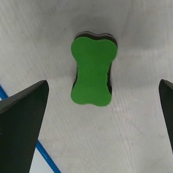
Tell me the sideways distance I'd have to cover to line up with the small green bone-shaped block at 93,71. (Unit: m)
The TCP must translate sideways to align with the small green bone-shaped block at 93,71, by 0.010 m left.
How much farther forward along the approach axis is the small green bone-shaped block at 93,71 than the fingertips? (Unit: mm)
Moving straight along its axis, the tool tip reaches the level of the small green bone-shaped block at 93,71 after 32 mm.
